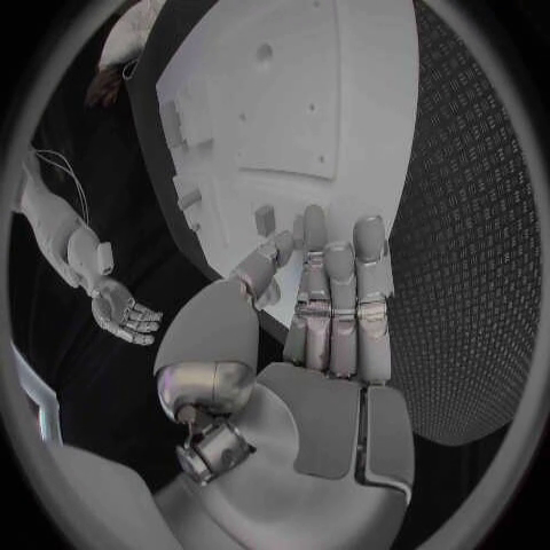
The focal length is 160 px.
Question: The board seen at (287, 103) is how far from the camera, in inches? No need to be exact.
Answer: ~3 inches.

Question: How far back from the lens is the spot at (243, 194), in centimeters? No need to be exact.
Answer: ~16 centimeters.

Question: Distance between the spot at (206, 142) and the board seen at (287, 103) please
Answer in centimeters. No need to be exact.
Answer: ~13 centimeters.

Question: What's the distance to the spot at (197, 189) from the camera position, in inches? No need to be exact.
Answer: ~8 inches.

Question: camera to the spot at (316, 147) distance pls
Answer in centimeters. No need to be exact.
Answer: ~9 centimeters.

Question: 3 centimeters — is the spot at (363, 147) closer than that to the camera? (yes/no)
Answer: No.

